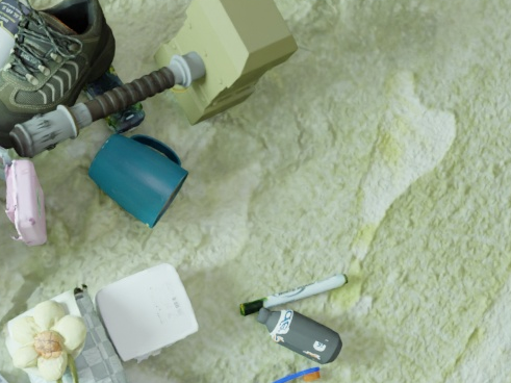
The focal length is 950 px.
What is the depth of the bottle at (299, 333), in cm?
119.9
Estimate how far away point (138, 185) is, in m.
1.135
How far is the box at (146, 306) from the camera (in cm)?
117.7
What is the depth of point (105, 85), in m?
1.181
